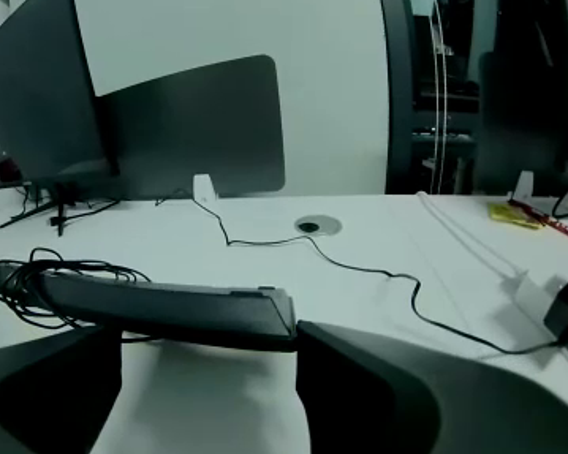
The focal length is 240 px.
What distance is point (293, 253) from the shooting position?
0.298 meters

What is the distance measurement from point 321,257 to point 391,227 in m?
0.130

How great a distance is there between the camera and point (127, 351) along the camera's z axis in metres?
0.158

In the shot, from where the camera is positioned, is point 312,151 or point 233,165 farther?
point 312,151

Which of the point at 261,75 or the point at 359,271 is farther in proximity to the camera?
the point at 261,75

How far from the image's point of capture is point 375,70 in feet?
1.718

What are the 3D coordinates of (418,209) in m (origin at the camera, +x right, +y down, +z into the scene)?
(0.225, -0.026, 0.401)

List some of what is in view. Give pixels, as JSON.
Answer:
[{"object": "keyboard", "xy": [154, 306]}, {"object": "coiled cable", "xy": [37, 280]}]

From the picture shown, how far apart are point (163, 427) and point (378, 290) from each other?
215 mm

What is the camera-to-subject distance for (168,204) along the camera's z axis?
1.493 feet

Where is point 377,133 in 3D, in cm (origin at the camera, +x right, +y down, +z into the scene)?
(24.1, -22.5, 59.1)

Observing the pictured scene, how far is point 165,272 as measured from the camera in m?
0.259

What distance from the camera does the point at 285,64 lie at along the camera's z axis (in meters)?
0.517

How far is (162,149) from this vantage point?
410mm

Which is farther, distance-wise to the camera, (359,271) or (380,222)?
(380,222)

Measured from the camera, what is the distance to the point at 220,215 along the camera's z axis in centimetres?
39.9

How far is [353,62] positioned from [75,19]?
1.882ft

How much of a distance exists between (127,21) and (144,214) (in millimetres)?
579
